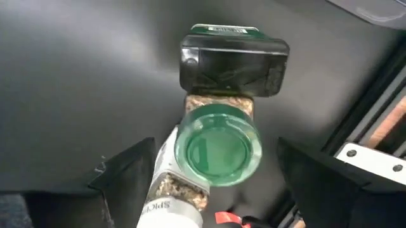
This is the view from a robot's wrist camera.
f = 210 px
How far to the side of the end effector does the white-labelled jar @ (174, 199) lie? Answer: left: 0.03 m
In the image seen by the wrist camera, must the arm shift upward or downward to aim at the white-labelled jar @ (174, 199)? Answer: down
How far are the gripper fingertips from the green-lidded jar @ (219, 147)? Answer: 0.01 m
